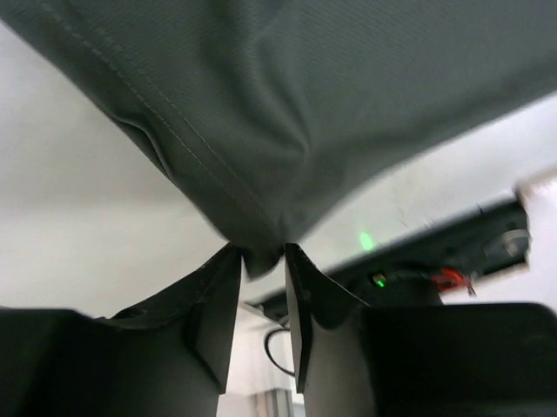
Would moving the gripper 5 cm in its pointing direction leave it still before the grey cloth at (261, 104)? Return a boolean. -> false
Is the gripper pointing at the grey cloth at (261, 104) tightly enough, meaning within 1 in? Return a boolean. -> false
